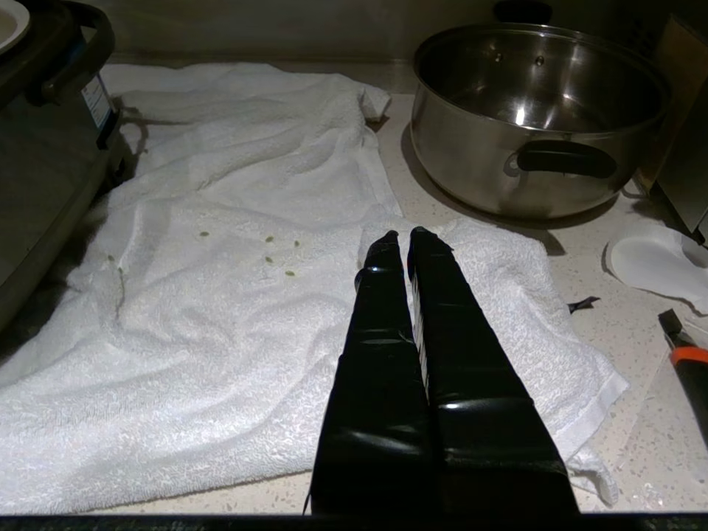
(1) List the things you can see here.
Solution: A white towel, small green bits, a steel pot, black gripper fingers, a dark appliance-like object, a white dish-like item, and an orange and black object on a speckled countertop.
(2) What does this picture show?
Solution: A gripper with black, shiny fingers reaches over a white towel on a speckled countertop, with a steel pot nearby.
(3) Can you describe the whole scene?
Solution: A rumpled white towel with a few small green bits on it is spread over a pale speckled countertop. A shiny steel pot with black handles stands at the back right, and a dark appliance-like object is at the left edge. The gripper's two black fingers reach in from the bottom, and a white spoon-rest-like item and an orange and black object are on the right.
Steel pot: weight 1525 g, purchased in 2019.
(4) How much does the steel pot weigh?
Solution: 1525 g
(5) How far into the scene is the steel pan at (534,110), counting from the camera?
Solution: The camera is 554 mm from the steel pan at (534,110).
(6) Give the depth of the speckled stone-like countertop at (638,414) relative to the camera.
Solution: It's about 334 mm away.
